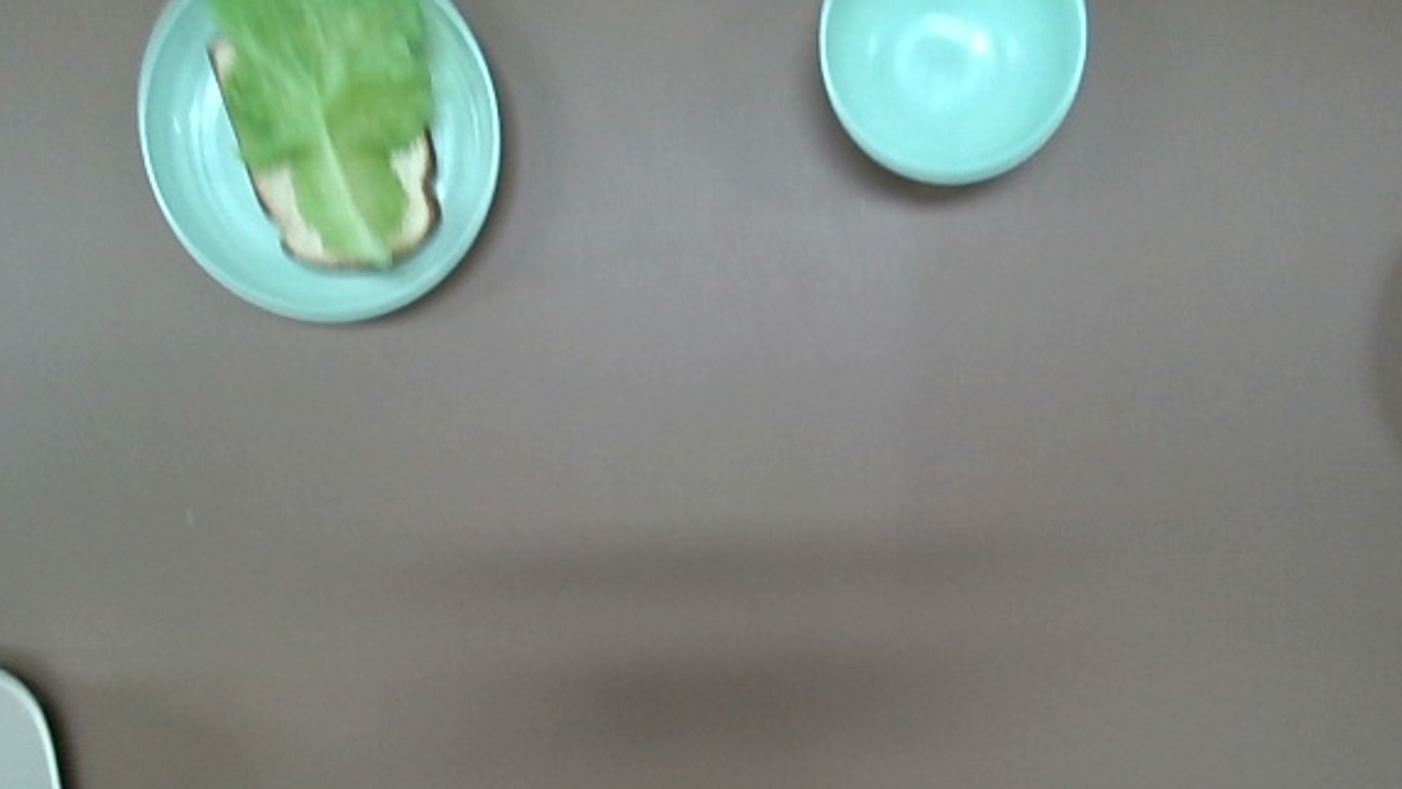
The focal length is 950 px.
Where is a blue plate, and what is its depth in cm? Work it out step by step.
Pixel: (199, 177)
Opposite edges: (138, 126), (498, 126)
Apparent size = 498 − 138 = 360 px
Real size ≈ 19.8 cm
Depth = focal length × real size ÷ apparent size = 950 × 19.8 ÷ 360 = 52.2 cm
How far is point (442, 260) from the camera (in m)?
0.53
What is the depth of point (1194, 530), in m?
0.57
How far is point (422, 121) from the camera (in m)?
0.52
